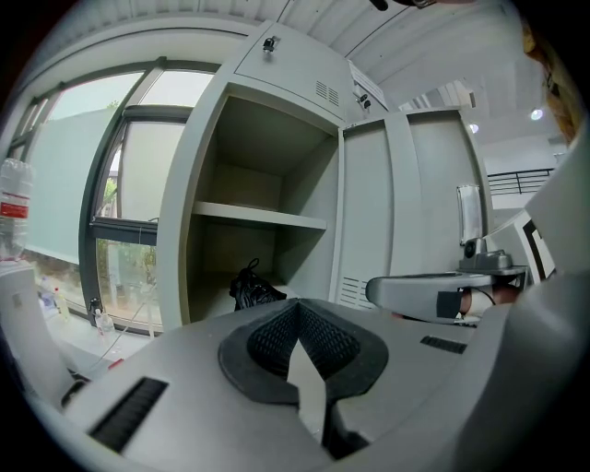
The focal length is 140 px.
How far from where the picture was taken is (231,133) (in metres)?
0.309

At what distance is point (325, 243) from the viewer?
1.011 ft

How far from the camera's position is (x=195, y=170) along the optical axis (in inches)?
6.09

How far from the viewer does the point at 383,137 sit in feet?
0.676

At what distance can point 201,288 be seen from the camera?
0.342 m

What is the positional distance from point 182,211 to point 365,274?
292 mm

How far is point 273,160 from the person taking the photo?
0.466 m

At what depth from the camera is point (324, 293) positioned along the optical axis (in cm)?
29.1

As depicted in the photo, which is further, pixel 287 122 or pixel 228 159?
pixel 228 159

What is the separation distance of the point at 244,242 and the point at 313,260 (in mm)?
337

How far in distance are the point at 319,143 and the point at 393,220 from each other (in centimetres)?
27.6

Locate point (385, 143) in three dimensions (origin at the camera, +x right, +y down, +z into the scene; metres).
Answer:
(0.167, -0.168, 0.203)

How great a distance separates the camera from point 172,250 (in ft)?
0.447

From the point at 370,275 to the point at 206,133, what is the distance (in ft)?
1.124

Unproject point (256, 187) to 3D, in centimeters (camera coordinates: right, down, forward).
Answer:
(-16.9, -20.5, 57.9)

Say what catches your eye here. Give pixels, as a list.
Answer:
- dark umbrella (253,289)

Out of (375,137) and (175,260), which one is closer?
(175,260)

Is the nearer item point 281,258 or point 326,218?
point 326,218
